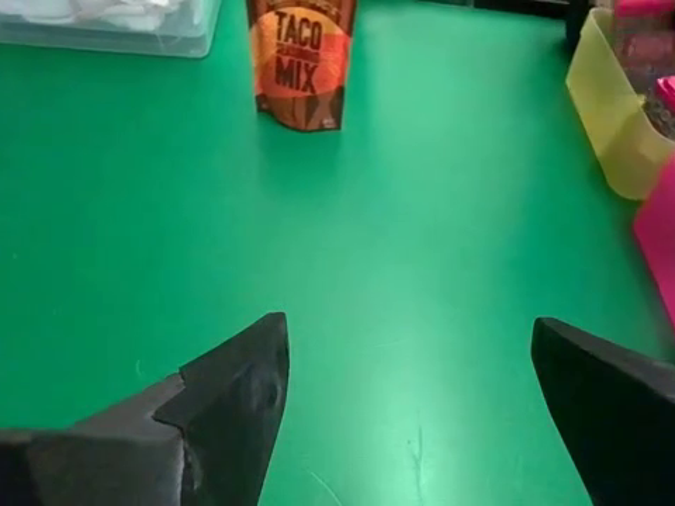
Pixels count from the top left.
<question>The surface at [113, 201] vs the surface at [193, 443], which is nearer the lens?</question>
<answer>surface at [193, 443]</answer>
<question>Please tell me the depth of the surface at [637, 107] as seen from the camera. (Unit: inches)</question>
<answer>13</answer>
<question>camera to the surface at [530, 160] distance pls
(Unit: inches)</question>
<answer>15</answer>
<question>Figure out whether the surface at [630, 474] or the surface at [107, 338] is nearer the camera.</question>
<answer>surface at [630, 474]</answer>
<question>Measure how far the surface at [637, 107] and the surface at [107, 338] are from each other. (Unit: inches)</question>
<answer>16</answer>
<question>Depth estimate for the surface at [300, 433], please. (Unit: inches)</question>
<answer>10</answer>
